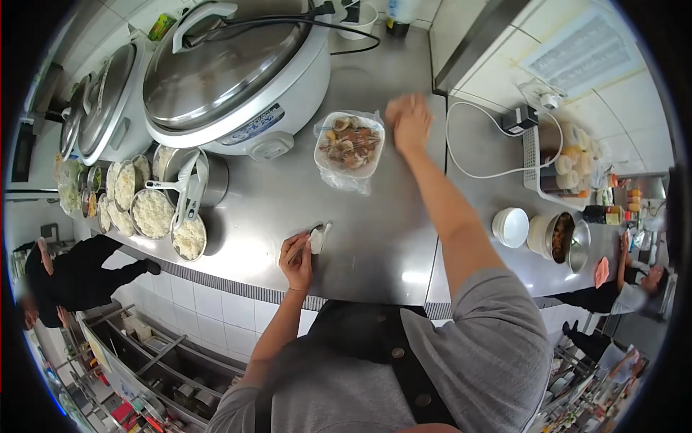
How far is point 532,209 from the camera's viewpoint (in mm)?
548

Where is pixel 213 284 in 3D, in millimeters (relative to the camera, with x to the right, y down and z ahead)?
(-1090, 554, 1528)

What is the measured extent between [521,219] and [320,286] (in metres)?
0.58

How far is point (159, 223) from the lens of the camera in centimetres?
49.1

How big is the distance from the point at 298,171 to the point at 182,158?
332 millimetres

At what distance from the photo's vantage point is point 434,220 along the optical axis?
1.363ft

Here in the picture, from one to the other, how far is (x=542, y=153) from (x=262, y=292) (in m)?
1.85

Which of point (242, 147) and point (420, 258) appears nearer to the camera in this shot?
point (242, 147)

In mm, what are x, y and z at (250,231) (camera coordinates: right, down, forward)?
(-262, 39, 566)

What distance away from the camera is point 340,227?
0.56 meters

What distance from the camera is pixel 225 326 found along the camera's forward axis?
1.54 meters

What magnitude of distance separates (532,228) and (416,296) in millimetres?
430

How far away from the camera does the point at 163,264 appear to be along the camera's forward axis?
148.5cm

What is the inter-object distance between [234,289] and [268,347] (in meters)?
1.39

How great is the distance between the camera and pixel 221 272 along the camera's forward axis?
1.830 ft

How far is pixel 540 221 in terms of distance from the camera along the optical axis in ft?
1.66

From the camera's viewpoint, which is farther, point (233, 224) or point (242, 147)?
point (233, 224)

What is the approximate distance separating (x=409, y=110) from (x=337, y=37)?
386mm

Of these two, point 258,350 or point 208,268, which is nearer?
point 258,350

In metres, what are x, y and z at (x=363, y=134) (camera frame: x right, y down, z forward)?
(0.041, -0.196, 0.503)

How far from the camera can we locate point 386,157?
1.794 ft
